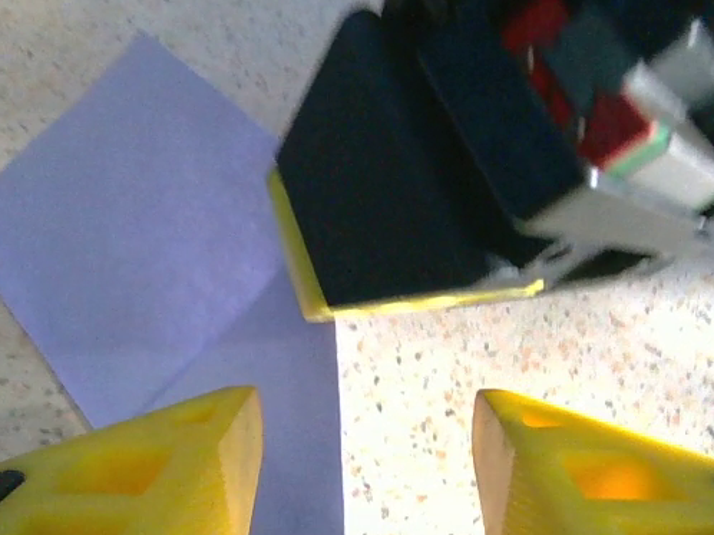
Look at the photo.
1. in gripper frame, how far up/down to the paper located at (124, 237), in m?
Down: 0.023 meters.
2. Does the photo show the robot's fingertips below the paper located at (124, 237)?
Yes.
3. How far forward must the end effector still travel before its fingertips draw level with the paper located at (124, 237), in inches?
4.0 inches.
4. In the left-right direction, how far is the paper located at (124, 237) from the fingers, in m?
Left: 0.085 meters.
